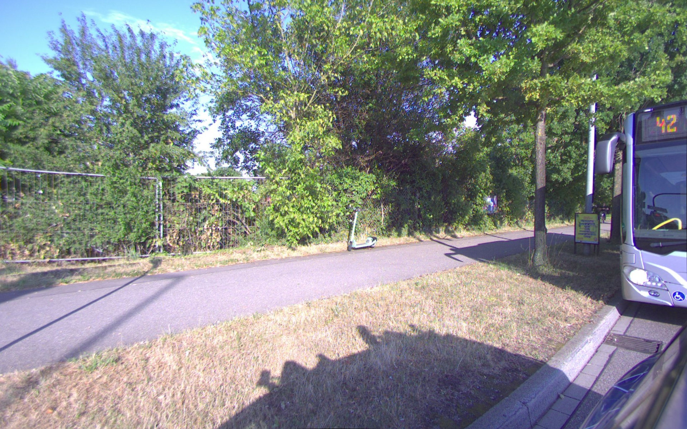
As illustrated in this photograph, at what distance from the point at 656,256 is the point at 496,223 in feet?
44.2

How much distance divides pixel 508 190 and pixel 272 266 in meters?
17.0

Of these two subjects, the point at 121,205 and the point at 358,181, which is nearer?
the point at 121,205

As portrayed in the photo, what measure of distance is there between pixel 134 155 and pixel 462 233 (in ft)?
39.6

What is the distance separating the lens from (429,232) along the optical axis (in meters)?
13.6

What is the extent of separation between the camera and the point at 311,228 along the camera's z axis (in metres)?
9.34

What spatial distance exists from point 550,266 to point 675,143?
3.27 metres

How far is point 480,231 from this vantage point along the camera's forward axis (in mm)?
15972

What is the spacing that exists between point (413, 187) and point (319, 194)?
14.9ft

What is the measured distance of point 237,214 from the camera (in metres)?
9.39

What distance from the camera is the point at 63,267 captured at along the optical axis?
6.93 meters

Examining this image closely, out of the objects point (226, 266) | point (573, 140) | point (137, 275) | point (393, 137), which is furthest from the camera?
point (573, 140)

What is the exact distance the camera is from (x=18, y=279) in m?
5.35

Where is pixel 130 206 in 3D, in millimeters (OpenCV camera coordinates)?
(-4684, -82, 7965)

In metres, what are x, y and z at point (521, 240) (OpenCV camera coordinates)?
(7.10, 1.11, 13.78)

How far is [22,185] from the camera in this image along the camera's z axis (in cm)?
902

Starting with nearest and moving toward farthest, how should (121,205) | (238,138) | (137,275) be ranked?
1. (137,275)
2. (121,205)
3. (238,138)

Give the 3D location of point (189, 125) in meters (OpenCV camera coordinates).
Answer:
(-3.47, -1.90, 8.25)

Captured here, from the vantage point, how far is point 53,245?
7.29 meters

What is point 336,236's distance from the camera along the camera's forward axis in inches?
402

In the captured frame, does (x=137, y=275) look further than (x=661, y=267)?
Yes

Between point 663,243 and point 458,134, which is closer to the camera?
point 663,243

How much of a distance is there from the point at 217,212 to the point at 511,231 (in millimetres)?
13965
